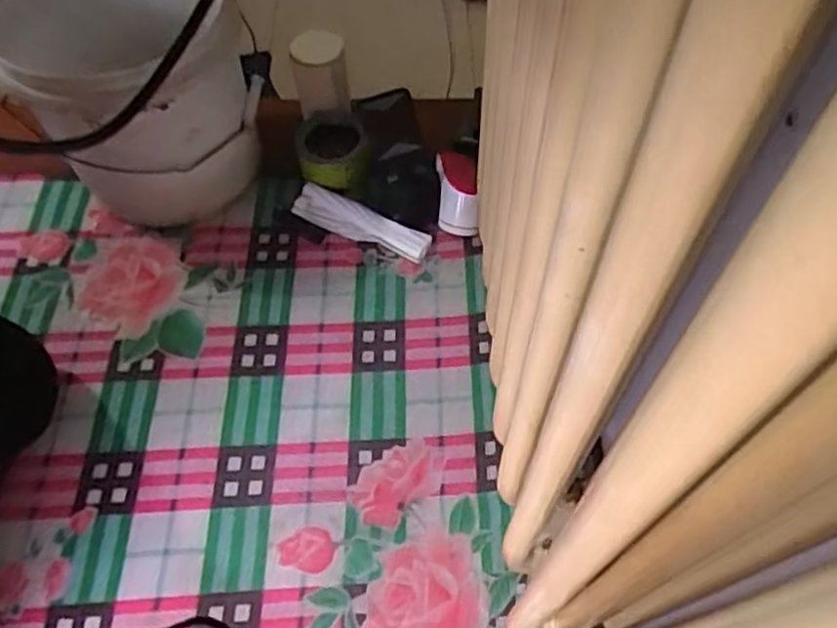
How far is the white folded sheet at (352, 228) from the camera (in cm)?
93.7
